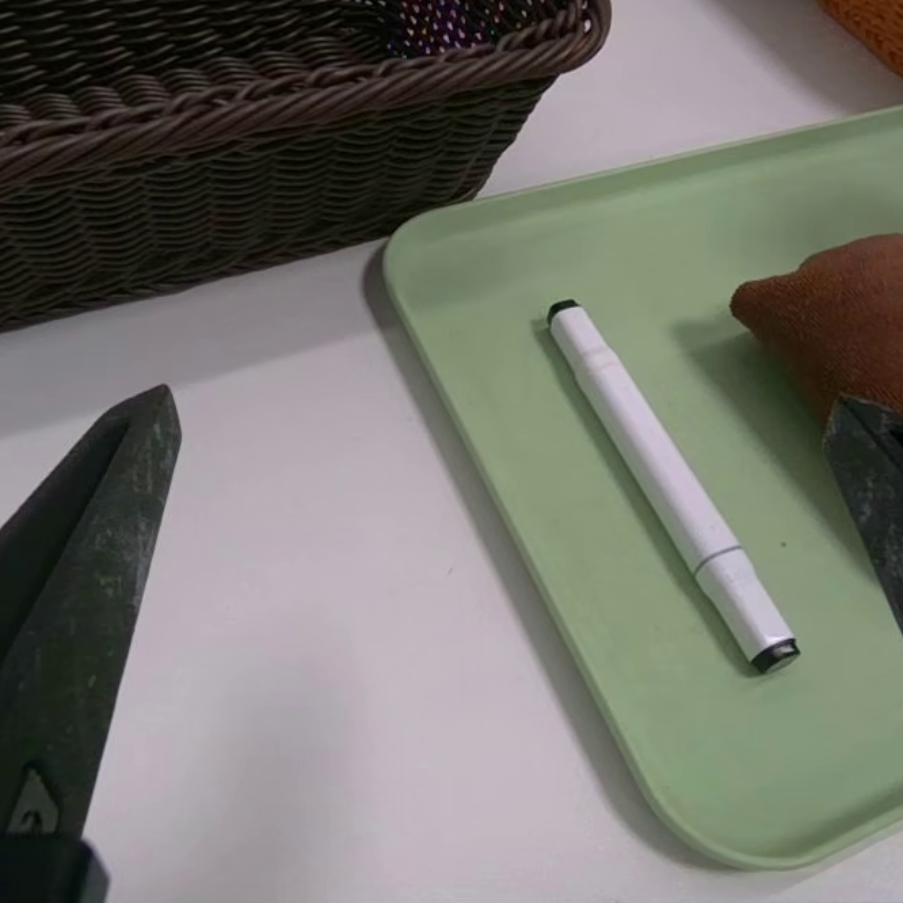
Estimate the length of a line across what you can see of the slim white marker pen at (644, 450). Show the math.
True size ~ 14.9 cm
Endpoints: (551, 308), (785, 664)
Size in pixels = sqrt((785 - 551)**2 + (664 - 308)**2) = 426 px
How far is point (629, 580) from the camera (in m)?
0.281
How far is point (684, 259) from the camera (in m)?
0.369
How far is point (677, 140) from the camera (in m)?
0.422
